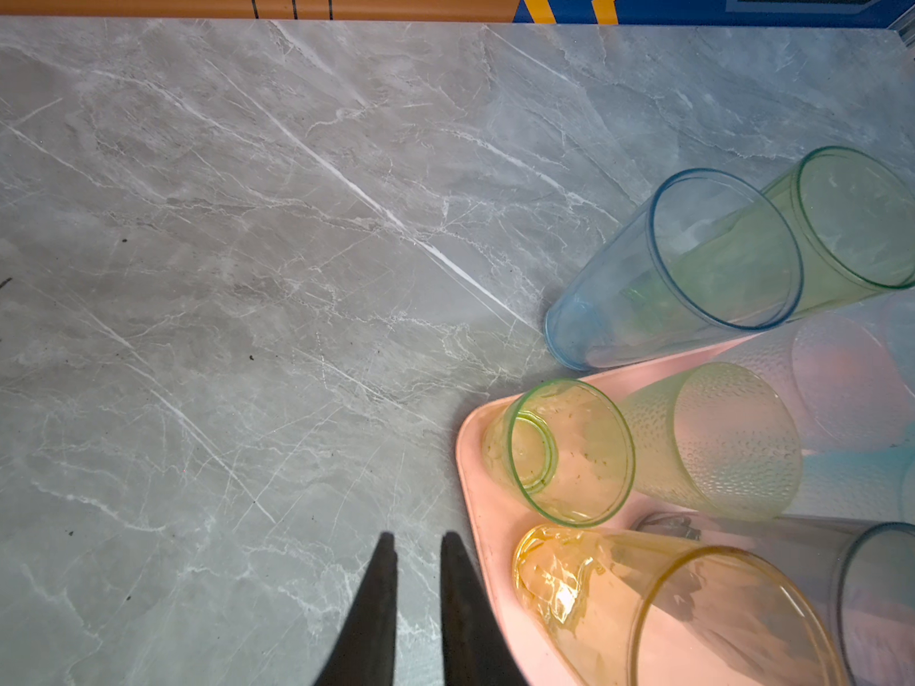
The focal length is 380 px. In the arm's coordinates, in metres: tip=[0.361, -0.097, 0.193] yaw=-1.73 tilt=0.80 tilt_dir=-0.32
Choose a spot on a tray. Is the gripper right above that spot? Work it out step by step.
Tray: at (500, 518)
Going straight down, the gripper lands at: (381, 503)
Offset right in the image: about 0.083 m
Offset up in the image: about -0.010 m
Image right, in the arm's axes = (cos(yaw), sin(yaw)) = (cos(-1.73), sin(-1.73)) = (-0.159, -0.987)
Image up, in the arm's axes = (-sin(yaw), cos(yaw)) = (0.987, -0.159)
Move = offset right * image right + offset up * image up = 0.083 * (-0.159, -0.987) + (-0.010) * (0.987, -0.159) = (-0.023, -0.080) m
New position = tip + move = (0.361, -0.097) + (-0.023, -0.080) = (0.338, -0.177) m
Distance to move = sqrt((-0.023)^2 + (-0.080)^2) = 0.083 m
Lined up (within 0.02 m)? 0.083 >= 0.02, so no
